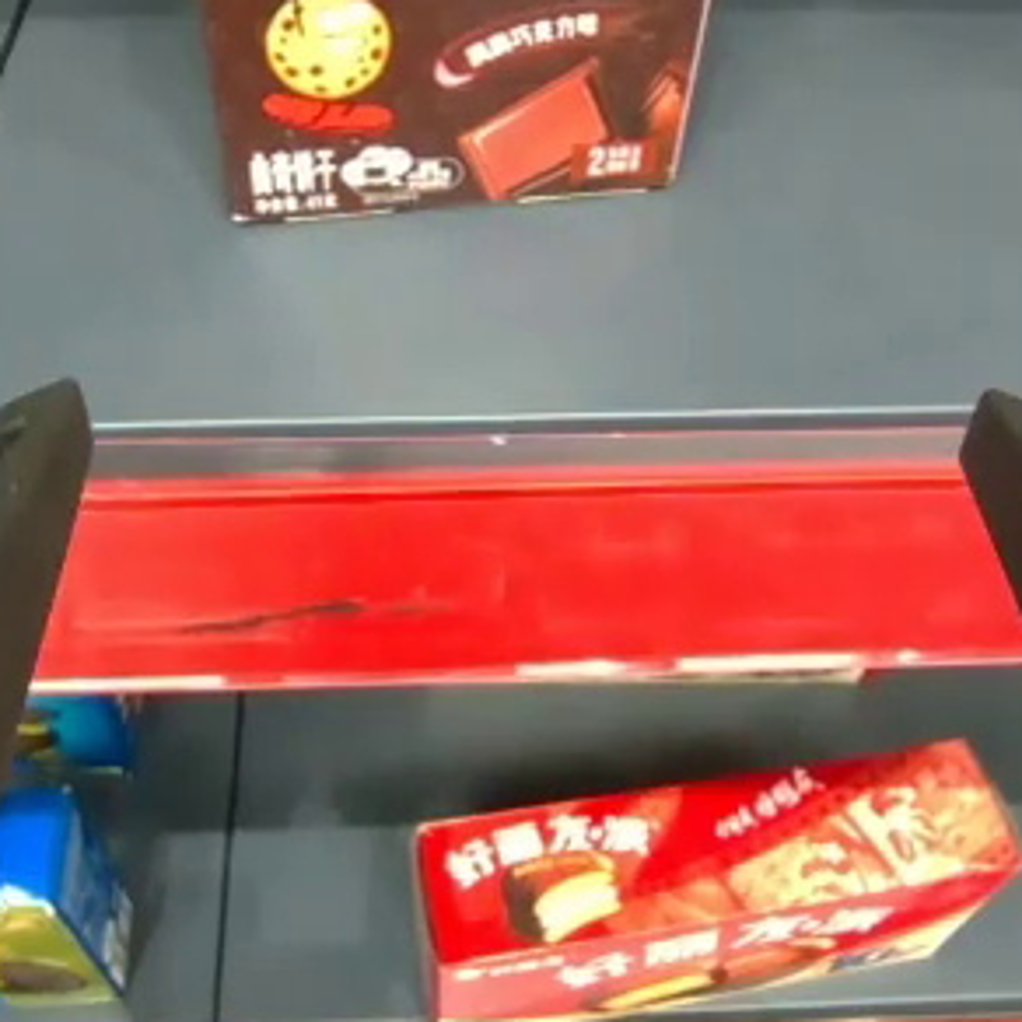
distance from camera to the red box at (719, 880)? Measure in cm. The camera is 46.2 cm from the red box at (719, 880).
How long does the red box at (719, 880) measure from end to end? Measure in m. 0.245 m, roughly.
